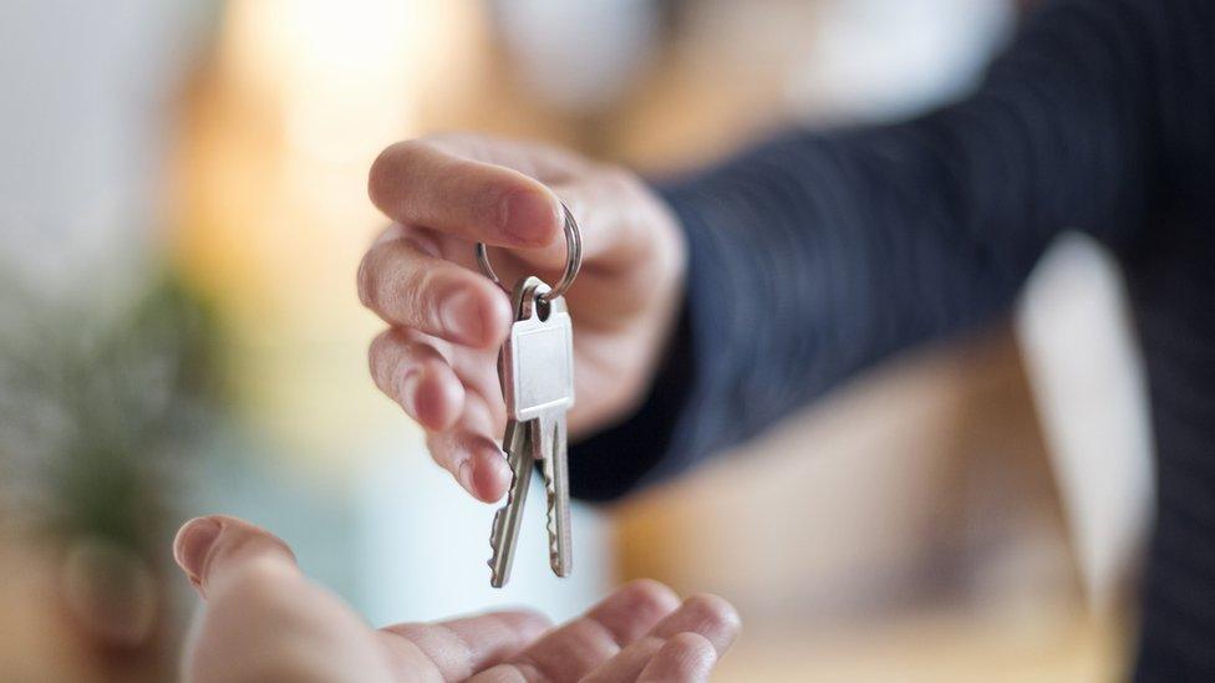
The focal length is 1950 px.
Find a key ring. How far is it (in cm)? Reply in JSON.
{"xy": [569, 259], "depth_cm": 50.1}
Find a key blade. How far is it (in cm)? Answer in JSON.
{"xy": [511, 506], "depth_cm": 50.0}
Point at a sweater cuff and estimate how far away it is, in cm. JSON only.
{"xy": [661, 404], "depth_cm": 68.1}
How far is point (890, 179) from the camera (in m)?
0.78
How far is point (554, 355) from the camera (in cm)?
49.2
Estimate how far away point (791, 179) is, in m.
0.75
